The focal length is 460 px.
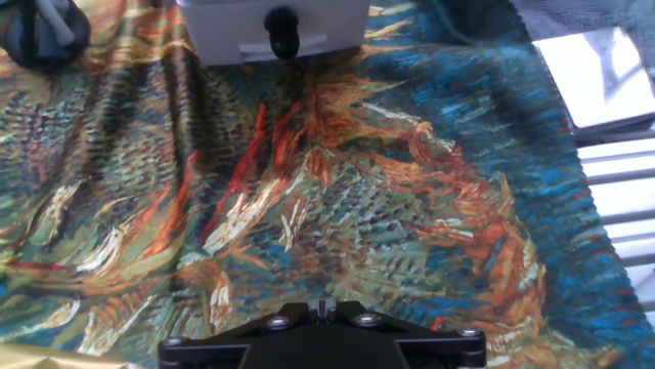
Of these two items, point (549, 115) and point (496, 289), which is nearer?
point (496, 289)

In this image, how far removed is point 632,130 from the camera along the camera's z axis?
0.46 metres

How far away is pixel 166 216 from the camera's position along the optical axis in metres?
0.41

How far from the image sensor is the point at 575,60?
1.513 feet

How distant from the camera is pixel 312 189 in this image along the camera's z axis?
418 millimetres

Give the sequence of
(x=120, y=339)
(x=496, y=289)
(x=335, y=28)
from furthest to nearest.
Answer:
(x=335, y=28) → (x=496, y=289) → (x=120, y=339)

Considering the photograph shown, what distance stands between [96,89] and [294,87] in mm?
184

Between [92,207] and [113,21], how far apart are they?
0.650 ft

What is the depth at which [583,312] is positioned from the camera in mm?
395

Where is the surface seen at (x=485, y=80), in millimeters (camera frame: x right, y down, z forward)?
(150, -96, 450)

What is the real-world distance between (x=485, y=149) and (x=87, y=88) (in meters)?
0.39

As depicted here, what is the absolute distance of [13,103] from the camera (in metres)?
0.44

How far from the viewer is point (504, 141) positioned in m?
0.45

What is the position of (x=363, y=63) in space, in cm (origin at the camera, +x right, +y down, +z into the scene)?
(3.3, -11.7, 46.4)

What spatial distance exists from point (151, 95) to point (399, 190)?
0.834ft

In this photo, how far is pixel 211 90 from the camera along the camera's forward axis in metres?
0.45

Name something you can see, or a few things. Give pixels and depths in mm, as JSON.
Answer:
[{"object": "drawer", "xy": [273, 29], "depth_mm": 387}]

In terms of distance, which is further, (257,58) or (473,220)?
(257,58)
